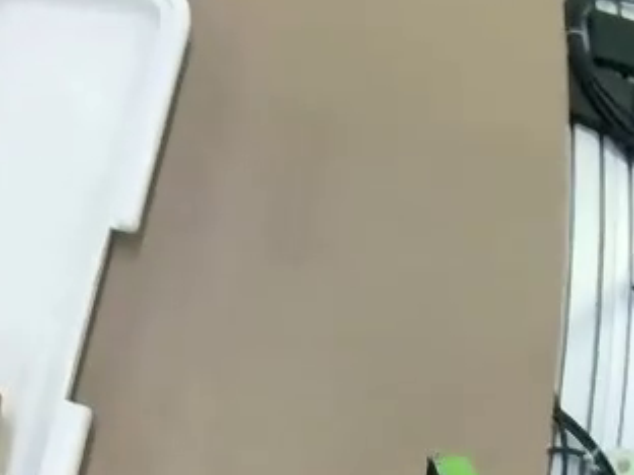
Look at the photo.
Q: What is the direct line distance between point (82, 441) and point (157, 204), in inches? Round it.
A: 6
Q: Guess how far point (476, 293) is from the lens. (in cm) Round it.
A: 43
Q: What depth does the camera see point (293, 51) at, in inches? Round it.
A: 18
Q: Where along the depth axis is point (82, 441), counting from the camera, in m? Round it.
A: 0.35
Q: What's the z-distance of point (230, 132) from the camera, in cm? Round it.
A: 44
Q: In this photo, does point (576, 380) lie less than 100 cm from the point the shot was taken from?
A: Yes
